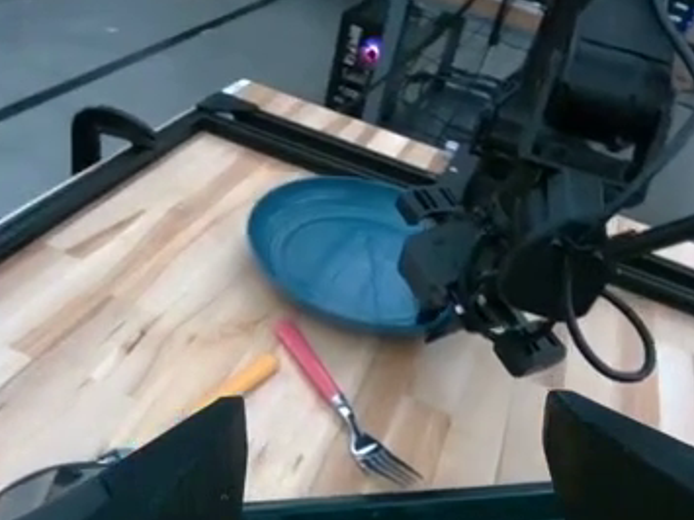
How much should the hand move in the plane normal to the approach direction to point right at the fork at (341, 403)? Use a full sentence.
Aligning the claw with the fork at (341, 403) in the gripper frame takes 0.8 cm left and 18.3 cm down.
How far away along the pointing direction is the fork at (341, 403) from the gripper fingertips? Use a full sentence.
Projected onto the approach axis, the distance from the fingertips to the fork at (341, 403) comes to 34.8 cm.
